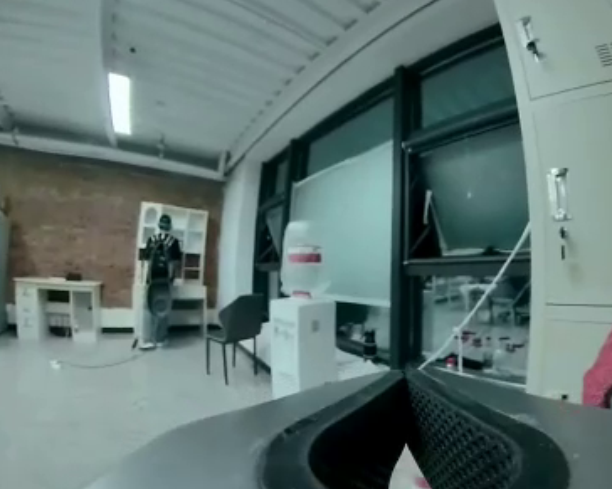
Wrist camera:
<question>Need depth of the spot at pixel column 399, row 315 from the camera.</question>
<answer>Approximately 4.7 ft.</answer>
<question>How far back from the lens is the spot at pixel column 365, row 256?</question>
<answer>It's roughly 6.2 ft from the lens.</answer>
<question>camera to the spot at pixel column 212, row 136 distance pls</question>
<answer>12.1 ft or so.</answer>
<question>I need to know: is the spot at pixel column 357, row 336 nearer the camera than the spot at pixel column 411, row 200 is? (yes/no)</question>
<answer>no</answer>
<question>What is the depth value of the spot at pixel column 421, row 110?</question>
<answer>The camera is 5.3 ft from the spot at pixel column 421, row 110.</answer>
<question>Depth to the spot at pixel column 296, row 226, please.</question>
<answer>Somewhere near 5.1 ft.</answer>
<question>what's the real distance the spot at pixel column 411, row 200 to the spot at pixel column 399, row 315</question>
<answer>Roughly 2.4 ft in a straight line.</answer>
